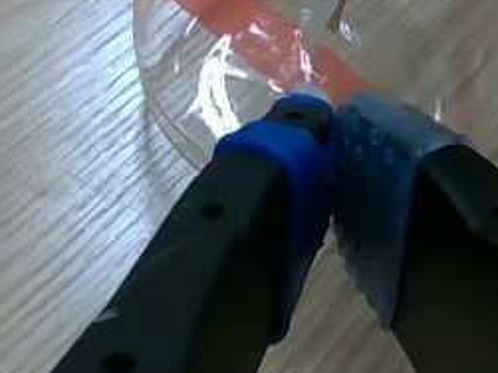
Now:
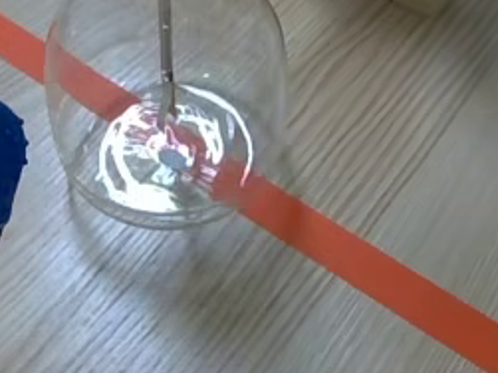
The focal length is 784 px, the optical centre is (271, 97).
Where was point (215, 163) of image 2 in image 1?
hidden
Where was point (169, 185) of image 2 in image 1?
hidden
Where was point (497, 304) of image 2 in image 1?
out of view
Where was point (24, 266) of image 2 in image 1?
[66, 249]
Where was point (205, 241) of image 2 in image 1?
hidden
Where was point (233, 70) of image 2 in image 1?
out of view
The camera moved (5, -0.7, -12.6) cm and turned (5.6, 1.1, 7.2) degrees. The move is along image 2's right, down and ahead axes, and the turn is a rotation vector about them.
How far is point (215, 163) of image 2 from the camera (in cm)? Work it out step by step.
In image 1: hidden, so can't triangulate
Depth ≈ 29.2 cm
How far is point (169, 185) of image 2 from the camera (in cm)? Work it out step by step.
In image 1: hidden, so can't triangulate
Depth ≈ 29.2 cm
